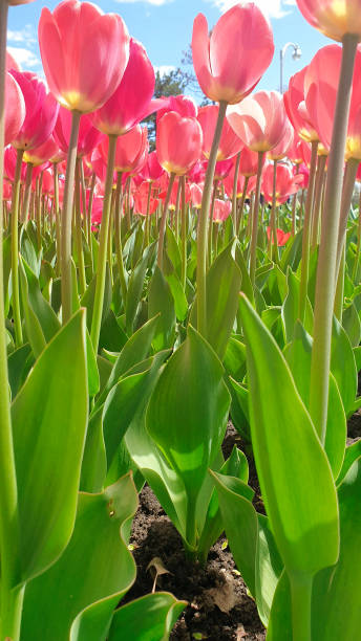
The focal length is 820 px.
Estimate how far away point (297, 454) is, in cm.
47.5
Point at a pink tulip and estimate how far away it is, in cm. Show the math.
Pixel: (129, 95)
Endpoints: (109, 134), (146, 52)
Apparent span = √((146 - 109)² + (134 - 52)²) = 90 px
Actual span ≈ 7.7 cm
Depth = focal length · actual span / apparent span = 820 · 7.7 / 90 = 70.2 cm
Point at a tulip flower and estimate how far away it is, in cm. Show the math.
Pixel: (35, 111)
Endpoints: (34, 73), (36, 146)
Apparent span = √((36 - 34)² + (146 - 73)²) = 73 px
Actual span ≈ 6.5 cm
Depth = focal length · actual span / apparent span = 820 · 6.5 / 73 = 73.0 cm
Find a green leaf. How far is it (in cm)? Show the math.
Pixel: (289, 458)
Endpoints: (242, 296), (316, 571)
Apparent span = √((316 - 242)² + (571 - 296)²) = 285 px
Actual span ≈ 16.6 cm
Depth = focal length · actual span / apparent span = 820 · 16.6 / 285 = 47.8 cm
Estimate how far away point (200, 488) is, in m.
0.686
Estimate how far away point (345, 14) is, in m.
0.473
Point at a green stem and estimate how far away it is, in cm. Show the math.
Pixel: (328, 247)
Endpoints: (322, 442), (347, 34)
Apparent span = √((347 - 322)² + (442 - 34)²) = 409 px
Actual span ≈ 24.8 cm
Depth = focal length · actual span / apparent span = 820 · 24.8 / 409 = 49.7 cm
